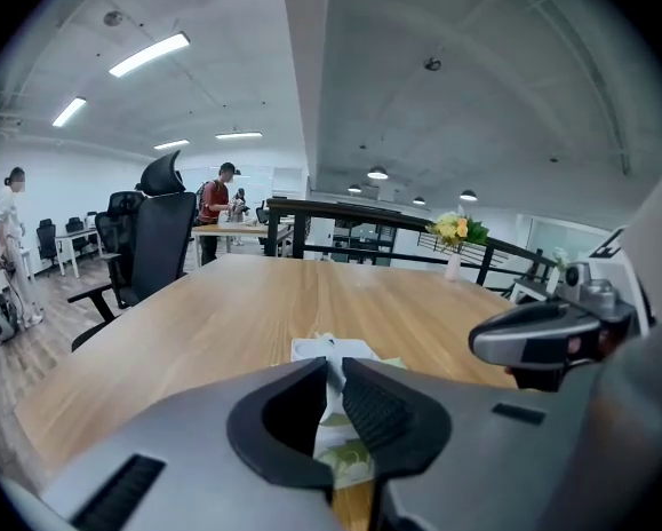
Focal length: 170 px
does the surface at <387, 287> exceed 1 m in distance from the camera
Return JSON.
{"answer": false}
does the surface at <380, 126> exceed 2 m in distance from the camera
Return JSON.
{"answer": true}
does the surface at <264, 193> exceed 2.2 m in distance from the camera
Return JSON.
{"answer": true}
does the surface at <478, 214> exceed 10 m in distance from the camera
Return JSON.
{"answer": false}
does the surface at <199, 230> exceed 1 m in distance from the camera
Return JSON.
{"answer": true}
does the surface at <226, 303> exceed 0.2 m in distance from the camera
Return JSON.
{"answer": true}
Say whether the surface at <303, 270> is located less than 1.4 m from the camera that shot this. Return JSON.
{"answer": true}
